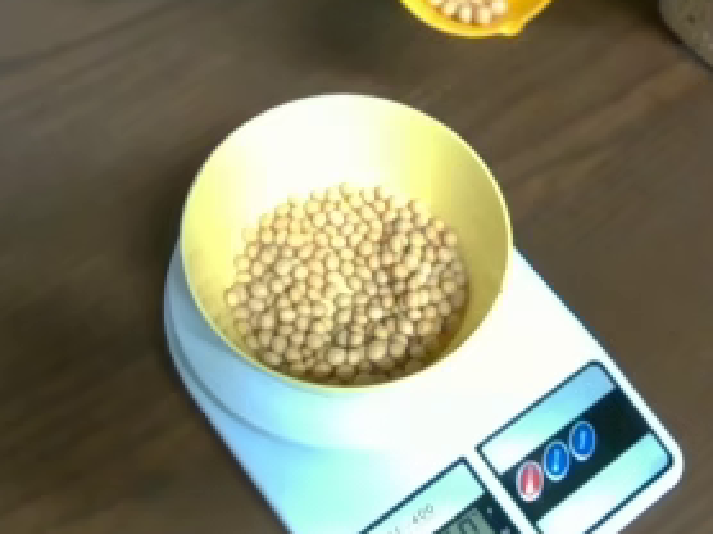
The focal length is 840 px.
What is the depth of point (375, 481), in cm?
33.3
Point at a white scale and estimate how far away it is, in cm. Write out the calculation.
Location: (452, 483)
Opposite edges: (265, 498), (547, 287)
Span in the image = √((547 − 265)² + (498 − 287)²) = 352 px
Real span ≈ 15.1 cm
Depth = focal length × real span / span in the image = 840 × 15.1 / 352 = 36.0 cm
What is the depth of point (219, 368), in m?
0.33
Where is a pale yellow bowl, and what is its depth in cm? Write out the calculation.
Location: (332, 139)
Opposite edges: (235, 351), (453, 133)
Span in the image = √((453 − 235)² + (351 − 133)²) = 308 px
Real span ≈ 11.8 cm
Depth = focal length × real span / span in the image = 840 × 11.8 / 308 = 32.2 cm
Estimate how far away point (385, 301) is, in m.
0.33
